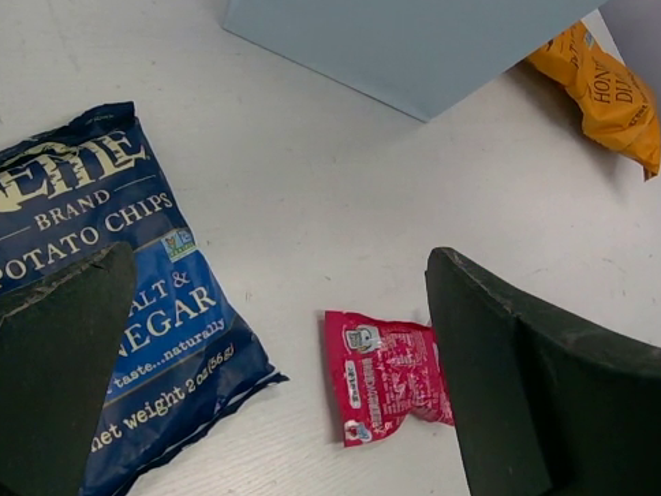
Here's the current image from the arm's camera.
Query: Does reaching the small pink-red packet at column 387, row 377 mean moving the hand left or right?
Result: right
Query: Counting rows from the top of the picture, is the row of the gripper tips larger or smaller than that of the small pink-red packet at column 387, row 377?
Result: smaller
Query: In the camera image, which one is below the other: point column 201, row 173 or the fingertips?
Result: the fingertips
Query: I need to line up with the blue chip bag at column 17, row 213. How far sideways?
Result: 13.9 cm to the left
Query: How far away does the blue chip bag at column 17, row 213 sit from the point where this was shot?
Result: 27.4 cm
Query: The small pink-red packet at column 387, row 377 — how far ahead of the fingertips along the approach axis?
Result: 5.8 cm
